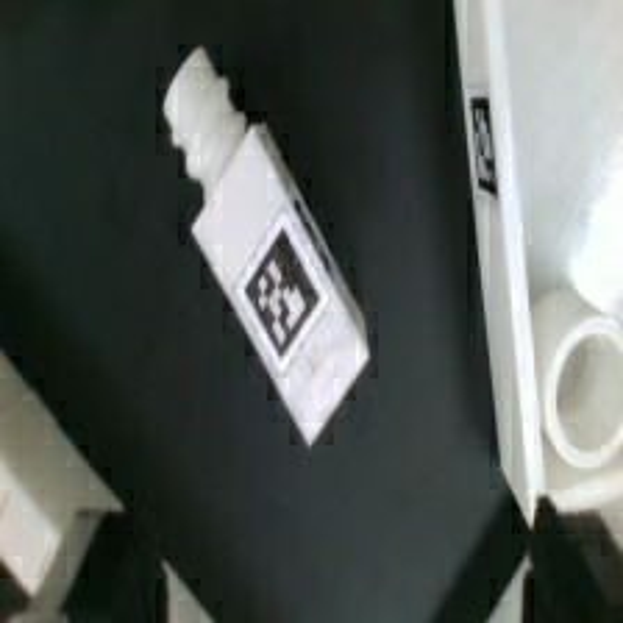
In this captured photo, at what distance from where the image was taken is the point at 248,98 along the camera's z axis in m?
0.179

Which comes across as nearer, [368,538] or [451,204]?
[451,204]

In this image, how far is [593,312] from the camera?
165mm

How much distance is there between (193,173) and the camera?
163 millimetres

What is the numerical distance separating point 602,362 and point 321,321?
0.115 meters

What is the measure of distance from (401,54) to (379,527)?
0.116m

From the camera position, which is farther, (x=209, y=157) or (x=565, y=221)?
(x=565, y=221)

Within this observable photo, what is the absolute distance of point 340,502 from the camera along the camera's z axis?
200mm

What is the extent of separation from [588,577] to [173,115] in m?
0.145

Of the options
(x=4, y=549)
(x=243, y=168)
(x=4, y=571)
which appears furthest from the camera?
(x=4, y=571)

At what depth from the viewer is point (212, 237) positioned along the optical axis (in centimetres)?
15.6

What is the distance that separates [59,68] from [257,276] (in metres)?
0.099

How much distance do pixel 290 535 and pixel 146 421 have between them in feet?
0.235

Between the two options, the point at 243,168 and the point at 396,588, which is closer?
the point at 243,168

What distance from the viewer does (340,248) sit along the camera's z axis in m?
0.185

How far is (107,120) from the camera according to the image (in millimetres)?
182

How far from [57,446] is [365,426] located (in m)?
0.136

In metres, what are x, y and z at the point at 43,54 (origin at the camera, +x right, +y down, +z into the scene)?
(-0.111, -0.058, 0.179)

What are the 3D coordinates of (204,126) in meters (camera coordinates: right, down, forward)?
(-0.040, -0.036, 0.157)

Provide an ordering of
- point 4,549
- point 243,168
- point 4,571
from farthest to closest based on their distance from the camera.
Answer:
point 4,571
point 4,549
point 243,168

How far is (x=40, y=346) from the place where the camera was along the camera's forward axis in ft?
0.641

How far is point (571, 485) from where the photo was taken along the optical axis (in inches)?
6.79

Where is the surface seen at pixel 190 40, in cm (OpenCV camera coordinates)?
(-5.0, -6.0, 17.7)
